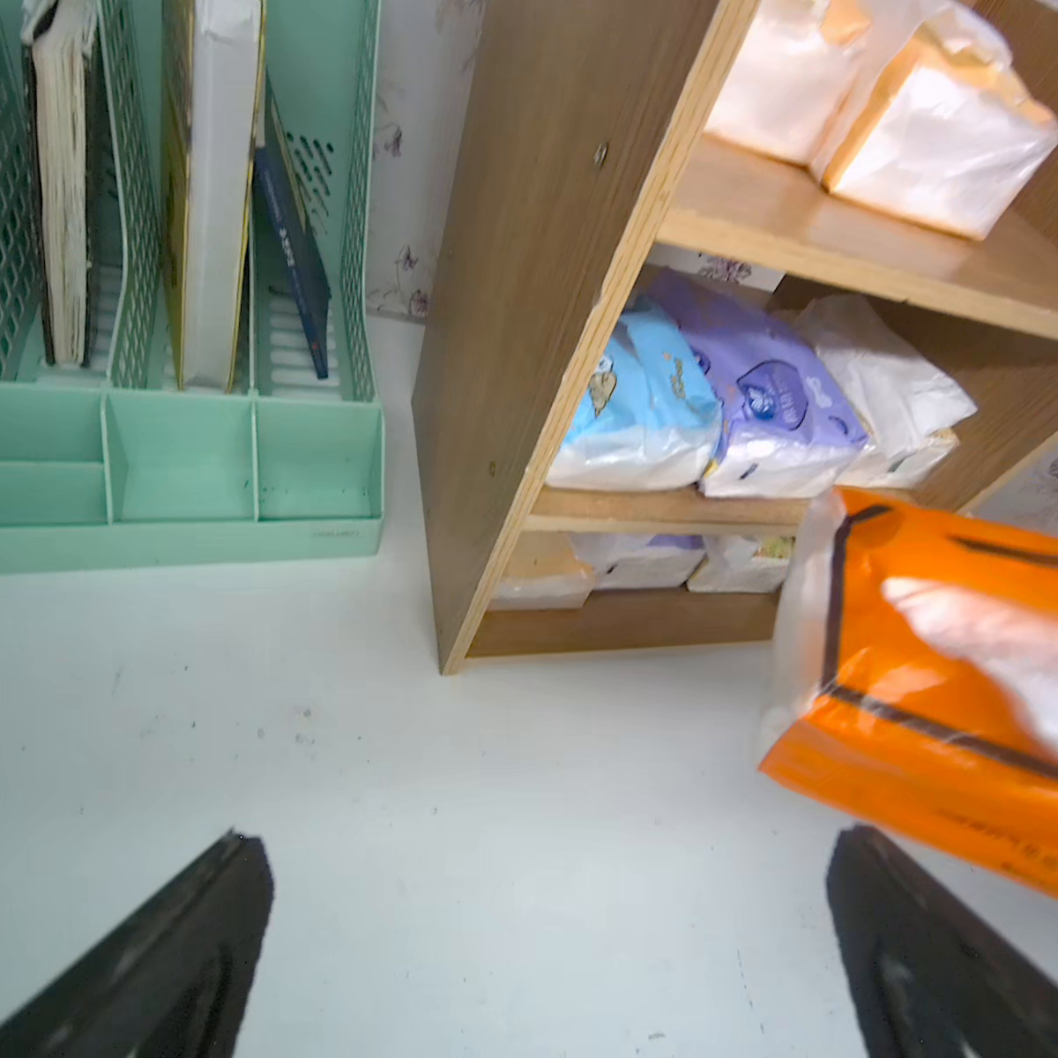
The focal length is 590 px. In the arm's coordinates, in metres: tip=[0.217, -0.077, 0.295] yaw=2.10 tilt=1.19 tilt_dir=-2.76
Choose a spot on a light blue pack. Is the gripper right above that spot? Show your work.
Light blue pack: at (642, 413)
Where the gripper would land: (361, 992)
Gap right in the picture: about 0.072 m
Gap up in the picture: about 0.205 m
Picture right, in the arm's axes = (cos(yaw), sin(yaw)) = (cos(2.10), sin(2.10)) = (-0.505, 0.863)
Picture up, in the arm's axes = (-sin(yaw), cos(yaw)) = (-0.863, -0.505)
Move = gap right * picture right + gap up * picture up = 0.072 * (-0.505, 0.863) + 0.205 * (-0.863, -0.505) = (-0.213, -0.041) m
Target = tip + move = (0.217, -0.077) + (-0.213, -0.041) = (0.004, -0.118) m
Length of the move = sqrt((-0.213)^2 + (-0.041)^2) = 0.217 m
Lined up (within 0.02 m)? 0.217 >= 0.02, so no
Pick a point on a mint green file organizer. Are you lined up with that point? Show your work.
Mint green file organizer: at (82, 513)
Where the gripper would land: (361, 992)
Gap right in the picture: about -0.220 m
Gap up in the picture: about 0.225 m
Picture right, in the arm's axes = (cos(yaw), sin(yaw)) = (cos(2.10), sin(2.10)) = (-0.505, 0.863)
Picture up, in the arm's axes = (-sin(yaw), cos(yaw)) = (-0.863, -0.505)
Move = gap right * picture right + gap up * picture up = -0.220 * (-0.505, 0.863) + 0.225 * (-0.863, -0.505) = (-0.083, -0.303) m
Target = tip + move = (0.217, -0.077) + (-0.083, -0.303) = (0.134, -0.380) m
Length of the move = sqrt((-0.083)^2 + (-0.303)^2) = 0.314 m
Lined up (within 0.02 m)? 0.314 >= 0.02, so no
